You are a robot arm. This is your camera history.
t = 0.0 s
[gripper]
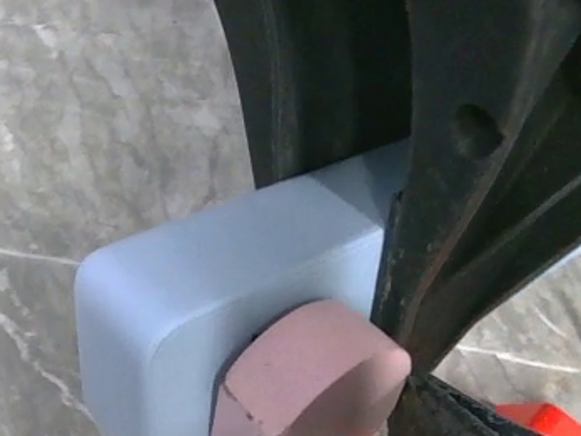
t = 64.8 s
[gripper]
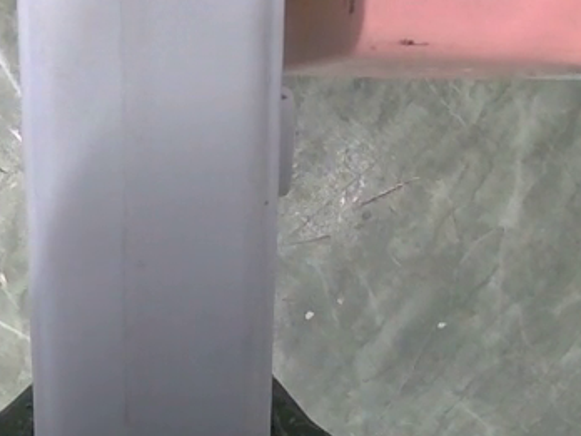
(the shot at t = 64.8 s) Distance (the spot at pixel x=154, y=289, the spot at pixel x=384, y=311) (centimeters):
16.4
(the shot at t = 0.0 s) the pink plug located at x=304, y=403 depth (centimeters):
11.3
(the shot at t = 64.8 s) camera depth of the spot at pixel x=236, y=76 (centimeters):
8.3
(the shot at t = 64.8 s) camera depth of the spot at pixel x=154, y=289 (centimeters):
8.4
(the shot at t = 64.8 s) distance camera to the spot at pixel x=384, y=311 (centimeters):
24.0
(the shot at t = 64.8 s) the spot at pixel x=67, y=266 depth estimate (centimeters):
8.3
